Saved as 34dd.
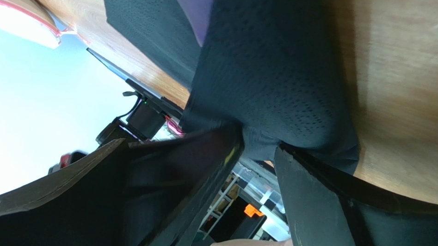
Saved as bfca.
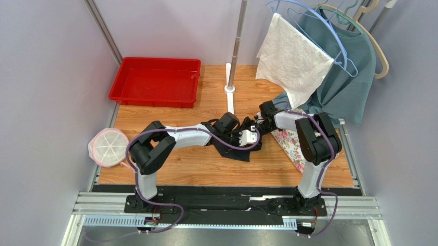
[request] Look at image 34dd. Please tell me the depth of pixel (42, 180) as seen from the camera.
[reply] 9.1 cm
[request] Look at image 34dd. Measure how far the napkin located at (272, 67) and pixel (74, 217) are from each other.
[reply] 7.0 cm
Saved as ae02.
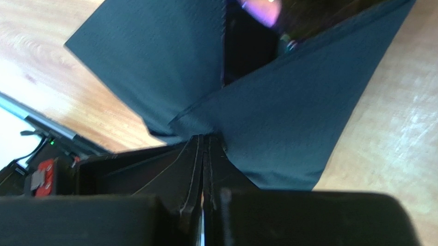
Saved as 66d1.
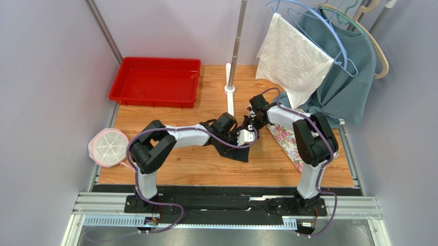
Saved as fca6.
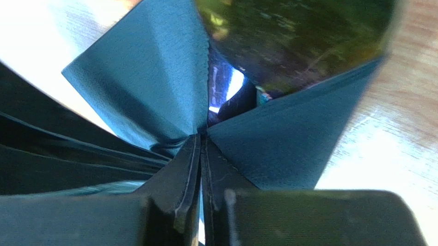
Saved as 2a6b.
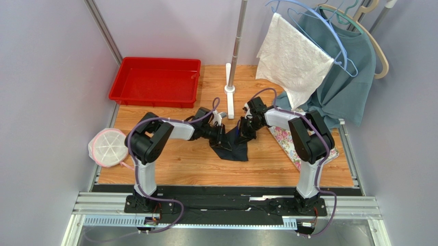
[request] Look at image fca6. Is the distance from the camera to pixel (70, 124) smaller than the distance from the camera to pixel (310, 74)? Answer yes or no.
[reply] No
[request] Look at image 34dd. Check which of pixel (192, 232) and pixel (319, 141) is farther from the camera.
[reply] Pixel (192, 232)
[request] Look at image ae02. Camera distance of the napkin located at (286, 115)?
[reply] 12.4 cm
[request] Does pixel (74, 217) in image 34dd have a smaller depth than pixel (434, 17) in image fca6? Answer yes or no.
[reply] No
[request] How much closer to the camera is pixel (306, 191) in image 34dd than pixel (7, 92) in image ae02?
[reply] 37.2 cm
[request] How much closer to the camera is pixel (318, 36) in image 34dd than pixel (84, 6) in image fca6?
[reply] 6.8 cm
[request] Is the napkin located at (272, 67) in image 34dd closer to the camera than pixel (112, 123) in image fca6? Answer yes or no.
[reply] Yes
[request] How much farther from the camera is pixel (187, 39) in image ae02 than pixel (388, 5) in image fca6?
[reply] 6.2 cm
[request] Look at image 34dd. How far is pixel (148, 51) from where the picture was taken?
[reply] 20.7 cm
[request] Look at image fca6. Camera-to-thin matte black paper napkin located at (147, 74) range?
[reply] 13.6 cm
